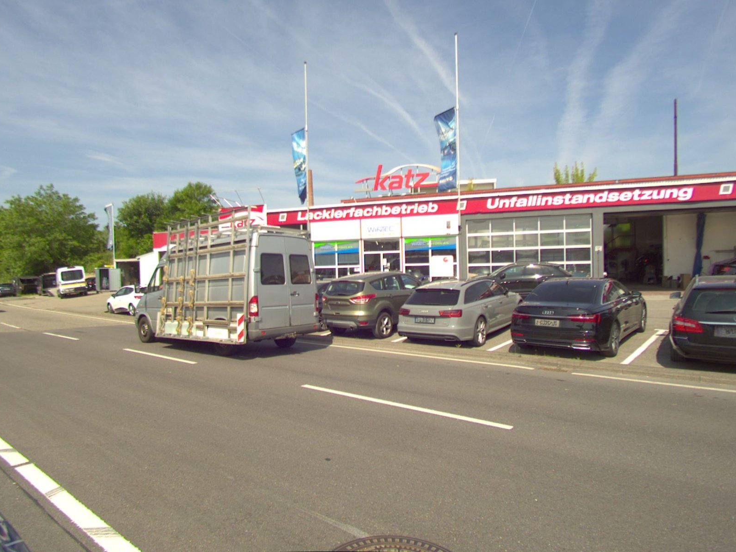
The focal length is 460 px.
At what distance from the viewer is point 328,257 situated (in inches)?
388

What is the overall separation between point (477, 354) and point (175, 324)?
6.83m

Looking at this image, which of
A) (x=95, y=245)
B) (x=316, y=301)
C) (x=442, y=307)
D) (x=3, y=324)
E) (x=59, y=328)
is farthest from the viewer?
(x=95, y=245)

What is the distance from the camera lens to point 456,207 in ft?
71.3

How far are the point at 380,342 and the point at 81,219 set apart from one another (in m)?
58.3

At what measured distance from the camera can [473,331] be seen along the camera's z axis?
1033 cm

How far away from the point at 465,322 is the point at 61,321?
18.2m

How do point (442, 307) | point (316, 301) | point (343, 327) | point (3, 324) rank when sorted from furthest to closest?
point (3, 324)
point (442, 307)
point (343, 327)
point (316, 301)

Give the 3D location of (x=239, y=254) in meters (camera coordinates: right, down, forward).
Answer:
(-2.62, -0.42, 9.22)

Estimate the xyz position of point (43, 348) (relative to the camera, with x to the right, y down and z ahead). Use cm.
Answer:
(-784, 170, 1062)

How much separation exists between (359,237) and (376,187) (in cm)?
687

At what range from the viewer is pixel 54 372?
777cm

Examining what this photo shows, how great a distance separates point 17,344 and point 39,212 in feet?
168

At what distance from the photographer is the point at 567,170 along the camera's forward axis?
3906 centimetres

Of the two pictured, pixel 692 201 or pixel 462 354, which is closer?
pixel 462 354

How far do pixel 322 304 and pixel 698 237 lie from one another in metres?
23.6

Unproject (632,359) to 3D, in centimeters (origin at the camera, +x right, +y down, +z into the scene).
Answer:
(492, 151, 890)

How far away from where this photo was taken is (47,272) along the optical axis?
177 ft

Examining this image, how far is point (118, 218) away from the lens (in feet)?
162

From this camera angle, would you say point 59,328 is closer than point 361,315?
No

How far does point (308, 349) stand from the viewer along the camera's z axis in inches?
398

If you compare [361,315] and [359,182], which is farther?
[359,182]

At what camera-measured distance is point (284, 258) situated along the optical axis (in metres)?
8.29
